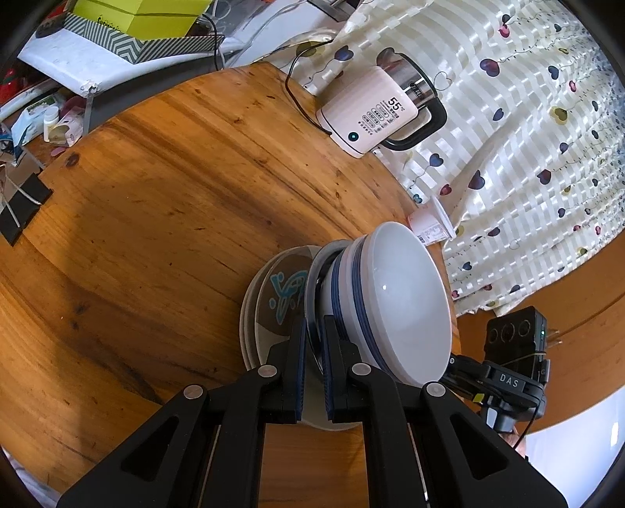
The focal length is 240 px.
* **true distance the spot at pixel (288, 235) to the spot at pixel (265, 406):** 184 millimeters
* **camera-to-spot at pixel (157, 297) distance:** 127 millimeters
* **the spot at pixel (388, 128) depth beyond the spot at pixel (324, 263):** 262 millimeters
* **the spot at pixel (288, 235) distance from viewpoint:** 234 millimeters
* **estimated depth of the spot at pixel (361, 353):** 110 millimeters
